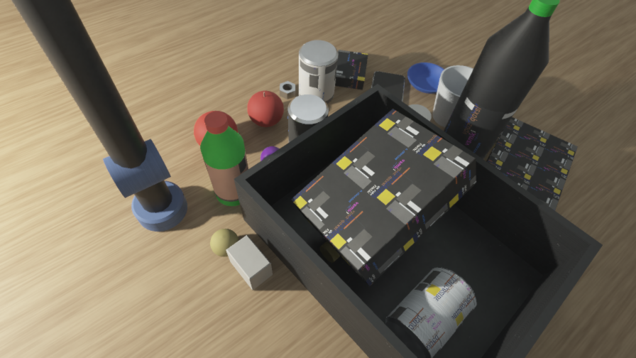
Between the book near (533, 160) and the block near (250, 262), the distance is 53.8 centimeters.
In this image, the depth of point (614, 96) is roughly 84.2 centimeters.
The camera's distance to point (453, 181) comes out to 48.1 centimeters.
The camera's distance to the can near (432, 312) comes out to 48.3 centimeters.
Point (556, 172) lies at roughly 68.3 centimeters from the camera.
